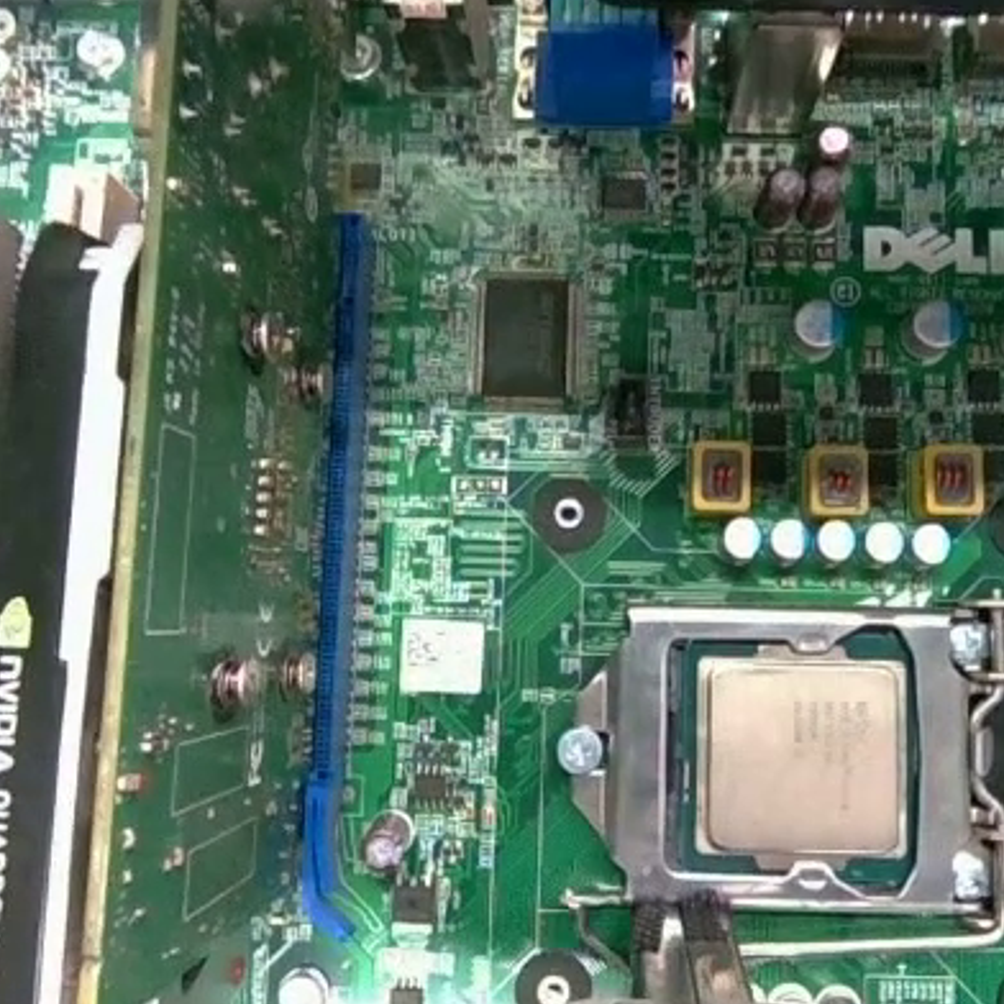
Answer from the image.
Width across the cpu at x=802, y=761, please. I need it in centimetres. 3 centimetres
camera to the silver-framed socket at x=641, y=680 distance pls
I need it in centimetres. 16 centimetres
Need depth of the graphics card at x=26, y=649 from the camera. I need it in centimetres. 9 centimetres
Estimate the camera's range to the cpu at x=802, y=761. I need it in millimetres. 156 millimetres
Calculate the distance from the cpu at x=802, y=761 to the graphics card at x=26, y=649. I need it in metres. 0.11 metres
